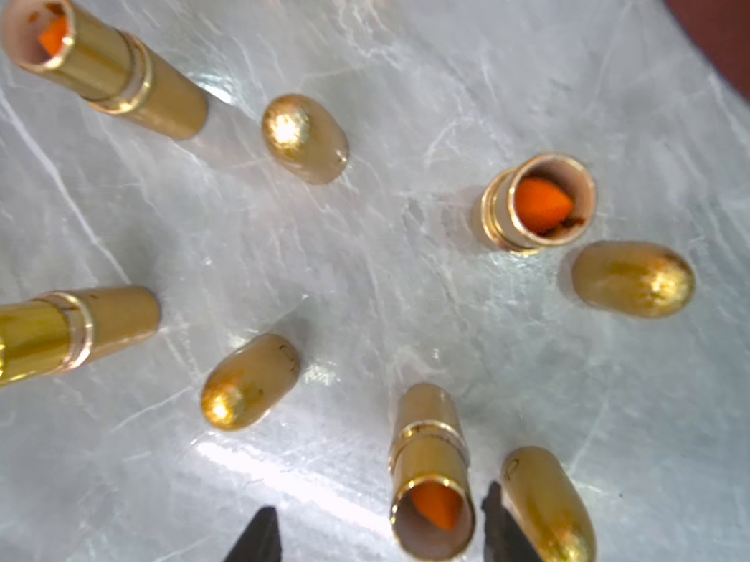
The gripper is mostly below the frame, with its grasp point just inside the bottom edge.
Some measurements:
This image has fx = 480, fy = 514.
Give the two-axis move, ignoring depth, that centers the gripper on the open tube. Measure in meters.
Jog 0.009 m right and 0.011 m up.

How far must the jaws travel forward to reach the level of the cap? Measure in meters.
About 0.018 m along the axis.

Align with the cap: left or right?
I'd say right.

